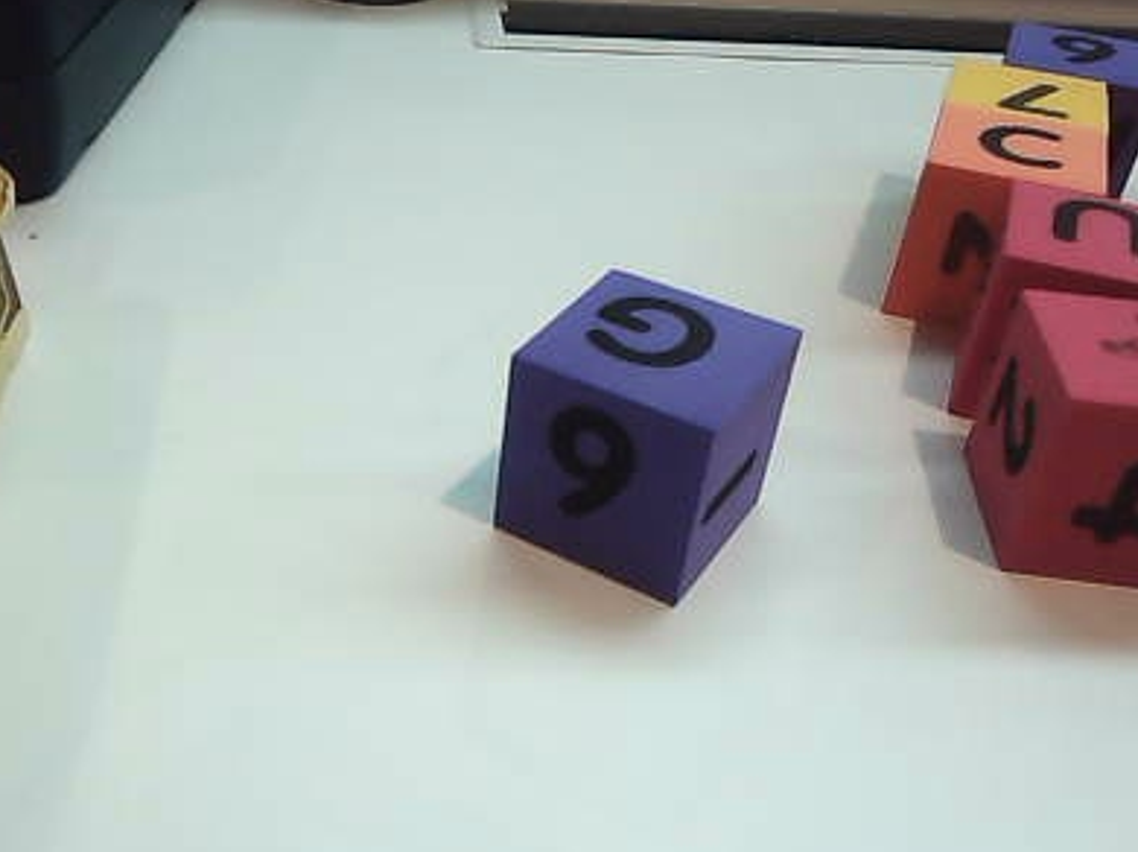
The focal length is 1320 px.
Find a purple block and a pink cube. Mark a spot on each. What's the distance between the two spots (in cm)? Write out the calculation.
Purple block: pixel (643, 409), depth ≈ 28.2 cm
Pink cube: pixel (1130, 450), depth ≈ 29.6 cm
Difference in the image plane ≈ 11.1 cm
Depth difference = 29.6 − 28.2 = 1.4 cm
Total distance = √(difference in the image plane² + depth difference²) = √(11.1² + 1.4²) = 11.2 cm
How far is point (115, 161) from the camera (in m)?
0.48
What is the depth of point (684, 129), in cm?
52.7
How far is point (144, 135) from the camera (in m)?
0.49
